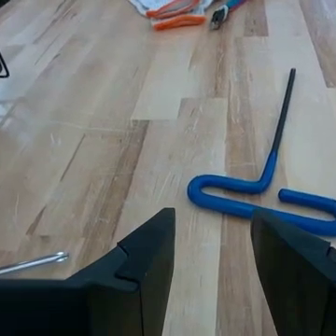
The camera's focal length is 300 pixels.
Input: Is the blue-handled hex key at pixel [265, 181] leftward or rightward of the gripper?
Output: right
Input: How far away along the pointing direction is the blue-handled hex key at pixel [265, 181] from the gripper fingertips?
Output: 10 centimeters
